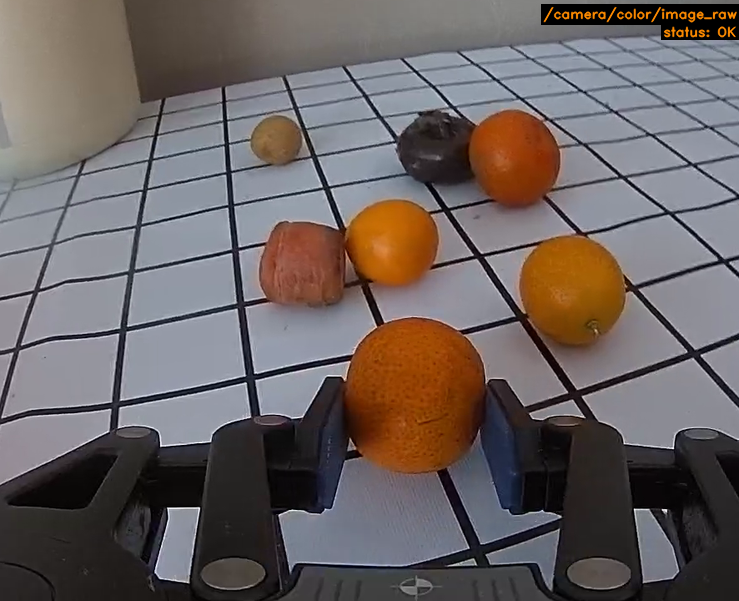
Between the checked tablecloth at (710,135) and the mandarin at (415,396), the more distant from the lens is the checked tablecloth.
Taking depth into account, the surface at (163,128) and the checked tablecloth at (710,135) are 35.6 cm apart.
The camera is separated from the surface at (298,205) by 29.7 cm.
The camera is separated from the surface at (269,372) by 20.7 cm.
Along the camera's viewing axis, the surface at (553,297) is 19.2 cm out.
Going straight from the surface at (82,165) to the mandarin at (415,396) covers 31.6 cm.
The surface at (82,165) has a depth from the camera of 36.3 cm.
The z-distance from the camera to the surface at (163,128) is 39.9 cm.
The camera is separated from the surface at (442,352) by 14.2 cm.
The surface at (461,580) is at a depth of 6.3 cm.
